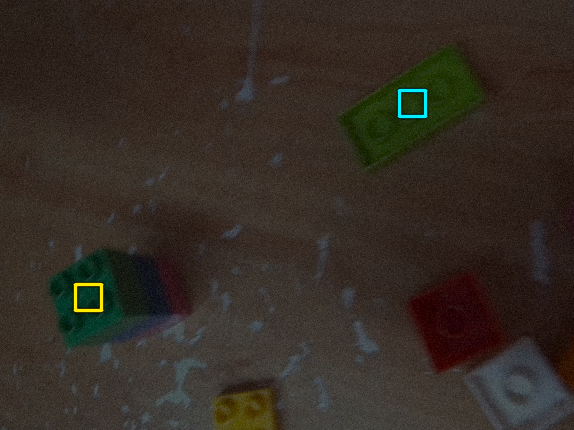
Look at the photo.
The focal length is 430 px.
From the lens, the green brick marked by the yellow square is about nineteen centimetres away.
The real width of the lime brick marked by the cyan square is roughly three centimetres.
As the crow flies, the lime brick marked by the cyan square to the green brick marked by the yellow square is seventeen centimetres.
